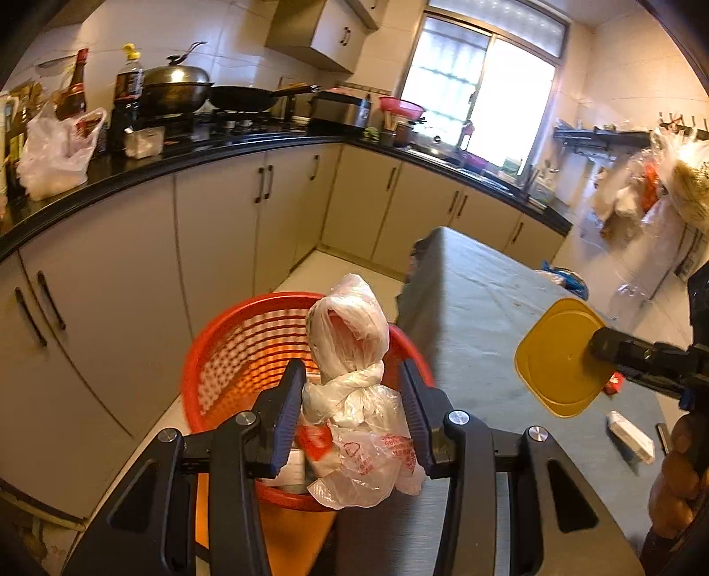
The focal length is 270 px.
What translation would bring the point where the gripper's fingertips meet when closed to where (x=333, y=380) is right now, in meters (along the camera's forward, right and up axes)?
(-0.026, -0.007, 0.001)

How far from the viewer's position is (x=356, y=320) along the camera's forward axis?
0.103m

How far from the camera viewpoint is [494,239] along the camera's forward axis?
1.415 metres

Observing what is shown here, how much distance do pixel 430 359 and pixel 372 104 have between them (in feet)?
6.544

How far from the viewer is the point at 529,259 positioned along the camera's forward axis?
138.5 centimetres

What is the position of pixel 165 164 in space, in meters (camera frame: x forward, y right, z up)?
(0.422, -0.393, 0.274)

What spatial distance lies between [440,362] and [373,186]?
1.406 metres

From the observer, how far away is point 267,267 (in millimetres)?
1186

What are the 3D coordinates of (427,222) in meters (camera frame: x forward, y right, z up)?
(1.499, 0.438, 0.420)

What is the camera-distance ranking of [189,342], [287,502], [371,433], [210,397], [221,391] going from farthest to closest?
[189,342] > [221,391] > [210,397] > [287,502] > [371,433]

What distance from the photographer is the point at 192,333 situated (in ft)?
2.541

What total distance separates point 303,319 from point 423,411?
0.222m

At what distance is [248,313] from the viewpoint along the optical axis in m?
0.250

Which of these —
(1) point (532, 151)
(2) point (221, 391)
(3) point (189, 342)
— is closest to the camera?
(2) point (221, 391)

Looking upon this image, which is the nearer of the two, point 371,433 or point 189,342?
point 371,433

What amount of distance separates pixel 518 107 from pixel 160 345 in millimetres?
2480

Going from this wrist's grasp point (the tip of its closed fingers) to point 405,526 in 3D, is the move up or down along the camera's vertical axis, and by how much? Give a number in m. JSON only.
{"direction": "down", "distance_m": 0.121}

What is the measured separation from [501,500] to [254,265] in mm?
1074

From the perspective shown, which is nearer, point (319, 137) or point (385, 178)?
point (319, 137)

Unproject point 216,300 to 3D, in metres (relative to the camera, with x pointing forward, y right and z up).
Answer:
(0.868, -0.473, -0.019)

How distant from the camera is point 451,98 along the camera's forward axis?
5.098ft

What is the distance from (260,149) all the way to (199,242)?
35.1cm

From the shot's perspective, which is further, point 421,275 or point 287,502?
point 421,275

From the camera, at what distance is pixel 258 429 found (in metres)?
0.072

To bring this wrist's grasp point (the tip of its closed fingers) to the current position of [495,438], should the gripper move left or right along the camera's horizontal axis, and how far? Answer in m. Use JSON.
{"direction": "right", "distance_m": 0.046}

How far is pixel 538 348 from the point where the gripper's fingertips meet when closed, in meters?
0.112

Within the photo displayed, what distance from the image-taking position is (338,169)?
4.860 ft
